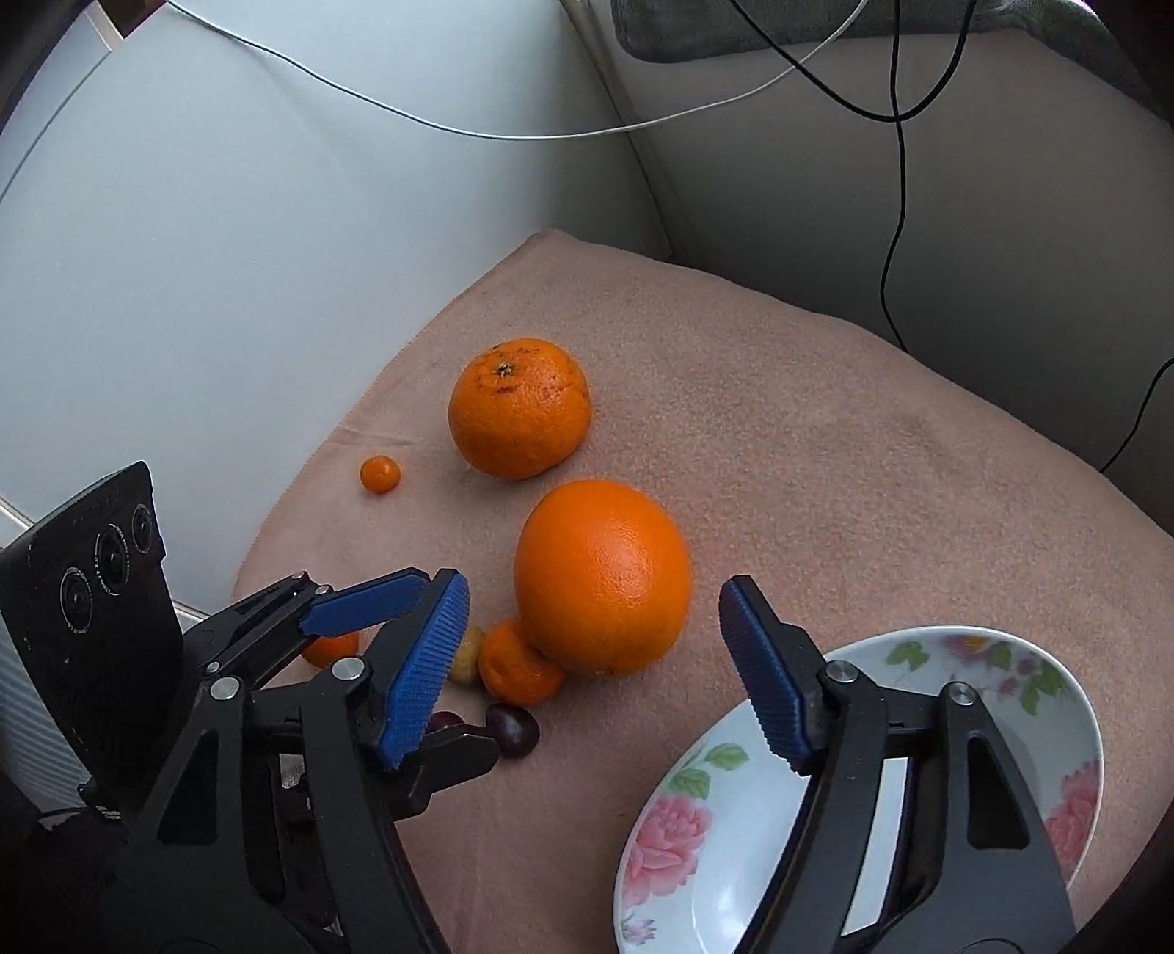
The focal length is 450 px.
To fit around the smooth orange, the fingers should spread 6 centimeters.
